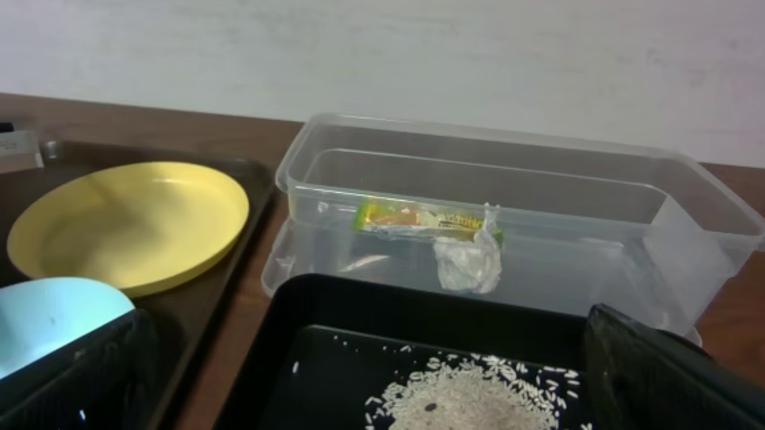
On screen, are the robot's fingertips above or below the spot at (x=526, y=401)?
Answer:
above
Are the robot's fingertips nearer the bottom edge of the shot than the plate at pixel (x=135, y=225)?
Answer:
yes
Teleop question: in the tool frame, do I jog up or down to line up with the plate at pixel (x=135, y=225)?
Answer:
down
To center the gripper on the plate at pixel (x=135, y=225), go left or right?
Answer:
left
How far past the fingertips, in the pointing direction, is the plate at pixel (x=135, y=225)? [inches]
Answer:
10.1
